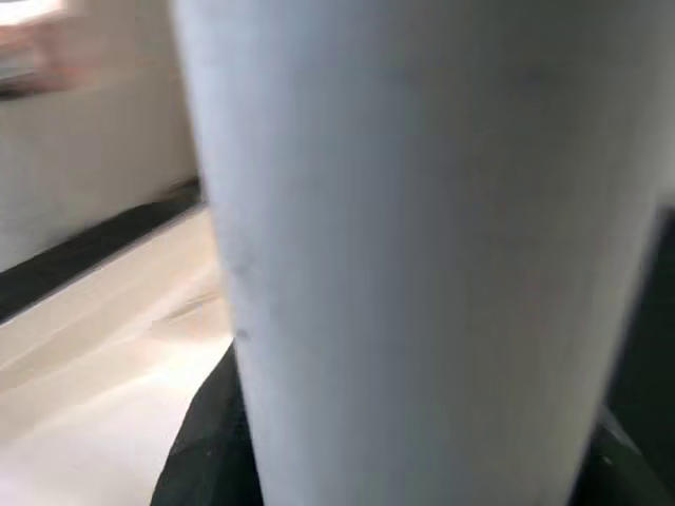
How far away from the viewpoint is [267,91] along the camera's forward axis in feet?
0.158

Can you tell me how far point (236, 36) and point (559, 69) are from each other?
3.4cm

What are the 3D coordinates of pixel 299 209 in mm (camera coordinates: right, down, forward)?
(-5, -5, 52)

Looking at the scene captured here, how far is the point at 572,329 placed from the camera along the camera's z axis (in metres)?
0.058

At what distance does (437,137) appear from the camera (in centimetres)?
4.6

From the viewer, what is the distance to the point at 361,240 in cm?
5.1

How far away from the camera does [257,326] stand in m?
0.063

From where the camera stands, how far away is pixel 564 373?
2.39 inches

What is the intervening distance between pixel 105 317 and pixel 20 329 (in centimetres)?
6.1

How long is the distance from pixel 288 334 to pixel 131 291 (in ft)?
1.339

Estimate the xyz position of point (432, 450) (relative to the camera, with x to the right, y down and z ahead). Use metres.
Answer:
(0.014, 0.029, 0.062)

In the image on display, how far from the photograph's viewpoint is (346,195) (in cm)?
4.9

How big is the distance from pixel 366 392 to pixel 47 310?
1.324 feet

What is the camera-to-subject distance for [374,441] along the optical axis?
0.062 metres

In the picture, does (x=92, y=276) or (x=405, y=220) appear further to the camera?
(x=92, y=276)

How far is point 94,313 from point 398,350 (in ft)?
1.324

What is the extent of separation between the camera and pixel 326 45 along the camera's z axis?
44 millimetres

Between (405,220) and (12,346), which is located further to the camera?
(12,346)

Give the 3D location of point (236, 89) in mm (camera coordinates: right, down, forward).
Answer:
(-12, -19, 50)

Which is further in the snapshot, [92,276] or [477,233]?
[92,276]

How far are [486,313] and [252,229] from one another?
0.032m
